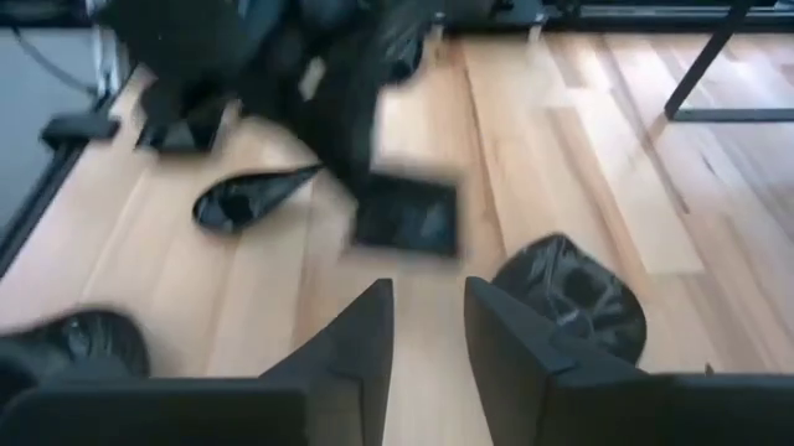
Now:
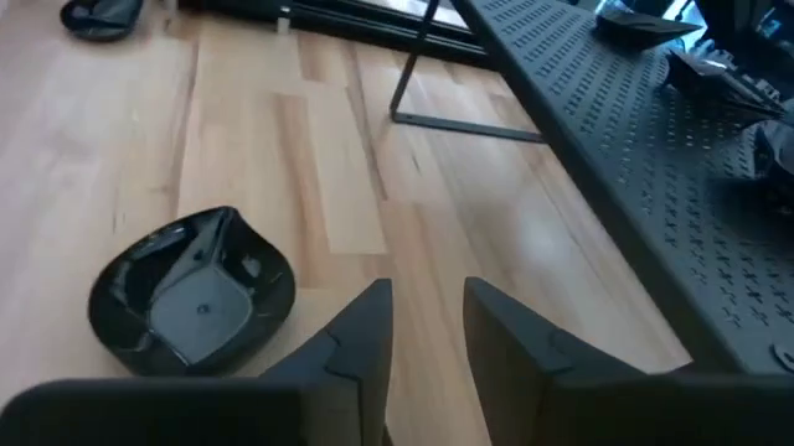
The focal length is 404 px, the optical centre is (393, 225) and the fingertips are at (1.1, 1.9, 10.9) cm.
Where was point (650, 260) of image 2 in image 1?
out of view
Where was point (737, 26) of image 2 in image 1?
out of view
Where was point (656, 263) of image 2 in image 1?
out of view
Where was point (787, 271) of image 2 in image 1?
out of view
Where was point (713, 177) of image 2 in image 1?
out of view
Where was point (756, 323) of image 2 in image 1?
out of view
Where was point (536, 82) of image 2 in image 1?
out of view
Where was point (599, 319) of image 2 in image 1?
out of view
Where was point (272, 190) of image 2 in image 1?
[574, 210]
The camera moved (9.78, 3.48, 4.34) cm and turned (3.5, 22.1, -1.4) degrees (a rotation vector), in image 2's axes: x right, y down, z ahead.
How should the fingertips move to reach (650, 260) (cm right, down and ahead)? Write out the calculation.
Match in image 1: out of view, so can't triangulate
Estimated depth ≈ 14.4 cm
Right of the camera = (x - centre x) · depth / focal length = (650 - 393) · 14.4 / 404 = 9.2 cm
Down from the camera = (y - centre y) · depth / focal length = (260 - 225) · 14.4 / 404 = 1.2 cm
Offset = (right, down, depth) - fingertips = (9.2, 1.2, 14.4) - (1.1, 1.9, 10.9) = (8.1, -0.7, 3.5) cm
If I closed now, would that point be between the fingertips? no
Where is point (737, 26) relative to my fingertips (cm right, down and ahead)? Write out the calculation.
Match in image 1: out of view, so can't triangulate
Estimated depth ≈ 22.2 cm
Right of the camera ≈ 19.1 cm
Down from the camera ≈ -11.1 cm
Offset = (right, down, depth) - fingertips = (19.1, -11.1, 22.2) - (1.1, 1.9, 10.9) = (18.0, -13.0, 11.3) cm
If I closed now, would that point be between the fingertips? no
